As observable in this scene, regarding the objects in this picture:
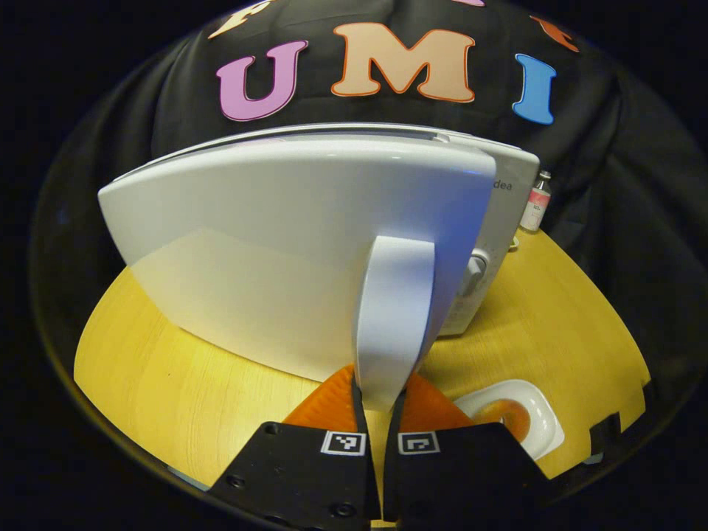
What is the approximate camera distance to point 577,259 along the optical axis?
1.785ft

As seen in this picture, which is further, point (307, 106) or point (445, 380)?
point (307, 106)

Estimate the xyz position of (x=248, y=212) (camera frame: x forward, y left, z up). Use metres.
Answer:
(0.095, 0.047, 0.026)

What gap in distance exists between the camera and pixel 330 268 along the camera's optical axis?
4.09 inches

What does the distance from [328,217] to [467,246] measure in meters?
0.055

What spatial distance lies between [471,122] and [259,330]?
0.641 meters

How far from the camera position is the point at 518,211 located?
0.136 metres

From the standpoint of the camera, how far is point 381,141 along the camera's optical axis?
0.229 ft

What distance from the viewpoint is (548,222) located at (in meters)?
0.544

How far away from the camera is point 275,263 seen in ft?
0.361

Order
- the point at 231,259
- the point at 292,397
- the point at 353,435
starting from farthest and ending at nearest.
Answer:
1. the point at 292,397
2. the point at 231,259
3. the point at 353,435

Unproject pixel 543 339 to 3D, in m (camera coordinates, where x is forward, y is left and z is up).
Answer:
(0.233, -0.260, -0.118)

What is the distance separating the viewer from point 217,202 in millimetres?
94

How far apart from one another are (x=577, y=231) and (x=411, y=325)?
844 mm

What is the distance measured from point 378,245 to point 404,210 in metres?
0.017

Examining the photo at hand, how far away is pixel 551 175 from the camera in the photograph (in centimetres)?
44.1

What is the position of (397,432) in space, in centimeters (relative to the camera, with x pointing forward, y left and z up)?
(6.9, -1.5, -7.5)

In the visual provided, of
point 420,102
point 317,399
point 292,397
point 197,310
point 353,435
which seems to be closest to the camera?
point 353,435

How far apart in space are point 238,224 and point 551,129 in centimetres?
74.3

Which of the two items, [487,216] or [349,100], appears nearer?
[487,216]

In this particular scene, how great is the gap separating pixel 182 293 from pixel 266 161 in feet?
0.527

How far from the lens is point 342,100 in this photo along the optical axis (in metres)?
0.445

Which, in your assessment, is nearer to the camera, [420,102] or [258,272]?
[258,272]
